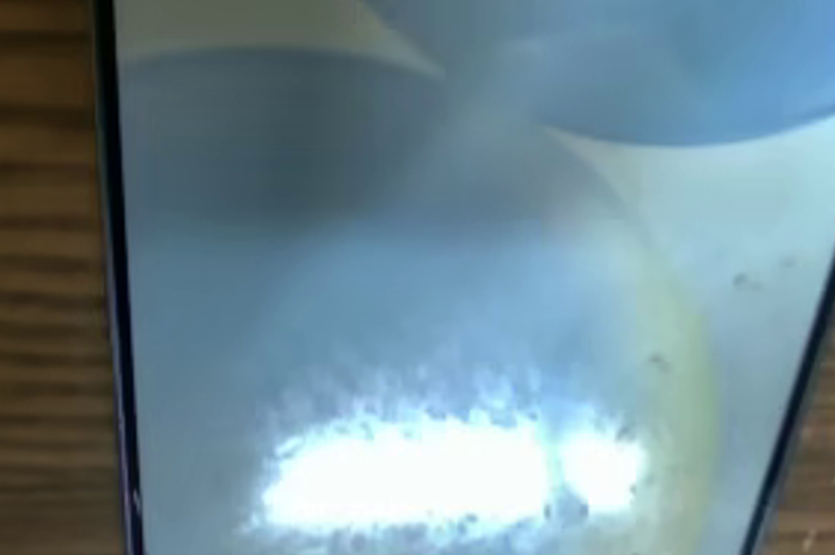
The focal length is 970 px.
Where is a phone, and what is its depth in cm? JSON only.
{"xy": [506, 90], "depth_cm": 9.3}
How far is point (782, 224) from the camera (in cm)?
10.0
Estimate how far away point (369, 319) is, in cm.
10.4
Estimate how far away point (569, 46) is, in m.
0.091
